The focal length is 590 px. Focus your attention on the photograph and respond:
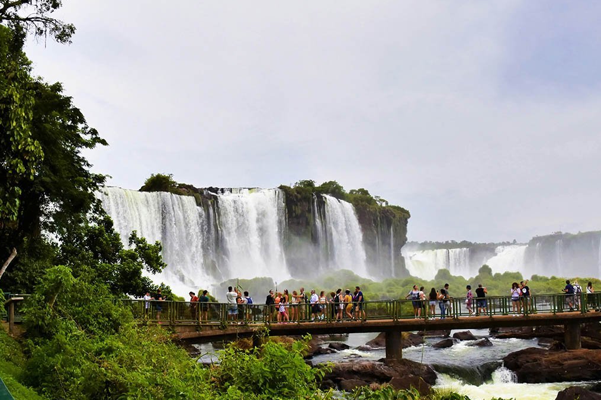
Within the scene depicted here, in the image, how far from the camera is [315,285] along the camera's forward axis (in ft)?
181

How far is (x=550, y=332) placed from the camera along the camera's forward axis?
2758cm

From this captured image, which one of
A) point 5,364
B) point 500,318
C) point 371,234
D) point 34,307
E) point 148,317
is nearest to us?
point 5,364

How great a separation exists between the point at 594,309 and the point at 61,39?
2175cm

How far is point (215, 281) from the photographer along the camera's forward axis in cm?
4576

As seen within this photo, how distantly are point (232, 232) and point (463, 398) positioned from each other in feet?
138

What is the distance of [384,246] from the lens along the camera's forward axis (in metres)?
73.1

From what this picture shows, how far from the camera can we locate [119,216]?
3681 centimetres

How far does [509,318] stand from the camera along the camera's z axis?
71.4ft

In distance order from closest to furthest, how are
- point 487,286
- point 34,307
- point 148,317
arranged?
point 34,307 < point 148,317 < point 487,286

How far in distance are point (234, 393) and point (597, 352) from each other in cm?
1875

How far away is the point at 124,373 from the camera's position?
27.4 ft

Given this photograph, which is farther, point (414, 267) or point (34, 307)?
point (414, 267)

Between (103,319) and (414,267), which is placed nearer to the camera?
(103,319)

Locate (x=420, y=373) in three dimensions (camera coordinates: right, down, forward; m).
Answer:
(3.82, 5.52, 18.86)

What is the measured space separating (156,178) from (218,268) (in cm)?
1267

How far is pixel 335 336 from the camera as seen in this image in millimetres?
32474

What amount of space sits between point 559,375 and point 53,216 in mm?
17956

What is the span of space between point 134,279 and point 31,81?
331 inches

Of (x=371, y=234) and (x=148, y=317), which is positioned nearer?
(x=148, y=317)

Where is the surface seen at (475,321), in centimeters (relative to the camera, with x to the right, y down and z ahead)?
(628, 437, 2119)

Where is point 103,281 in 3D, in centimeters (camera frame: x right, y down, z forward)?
(-693, 288, 2088)

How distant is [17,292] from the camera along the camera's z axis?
19.0 metres
